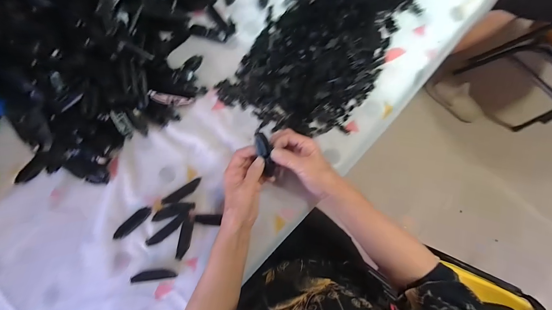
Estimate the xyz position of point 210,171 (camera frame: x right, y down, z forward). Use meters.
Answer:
(-0.124, 0.030, 0.457)

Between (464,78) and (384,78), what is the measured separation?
2.530 feet

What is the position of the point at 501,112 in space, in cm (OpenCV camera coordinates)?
(89.8, -16.8, 96.4)

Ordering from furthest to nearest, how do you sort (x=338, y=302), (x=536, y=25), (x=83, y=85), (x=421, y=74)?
(x=536, y=25) > (x=421, y=74) > (x=83, y=85) > (x=338, y=302)

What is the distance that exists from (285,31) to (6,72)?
488 millimetres

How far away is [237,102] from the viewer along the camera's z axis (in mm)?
469

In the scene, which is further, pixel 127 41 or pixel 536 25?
pixel 536 25

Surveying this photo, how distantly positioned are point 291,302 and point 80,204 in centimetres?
43.3

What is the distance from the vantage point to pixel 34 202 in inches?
18.03

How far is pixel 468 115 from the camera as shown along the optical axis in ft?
3.244

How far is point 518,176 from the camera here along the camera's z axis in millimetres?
982

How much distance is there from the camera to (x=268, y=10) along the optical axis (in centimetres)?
48.6

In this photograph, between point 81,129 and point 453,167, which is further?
point 453,167

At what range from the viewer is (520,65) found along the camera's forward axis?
2.710 ft

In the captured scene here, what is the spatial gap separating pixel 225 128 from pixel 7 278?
1.556 feet

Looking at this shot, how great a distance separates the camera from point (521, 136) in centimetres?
98.5

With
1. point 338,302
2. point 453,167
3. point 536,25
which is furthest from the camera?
point 453,167

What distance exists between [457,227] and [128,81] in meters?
1.189

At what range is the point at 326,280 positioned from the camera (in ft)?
1.352

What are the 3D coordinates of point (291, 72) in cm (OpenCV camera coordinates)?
(2.8, -14.8, 43.6)

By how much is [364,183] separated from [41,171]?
3.123 feet

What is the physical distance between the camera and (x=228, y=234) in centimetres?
37.5

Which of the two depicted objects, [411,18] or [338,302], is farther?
[411,18]
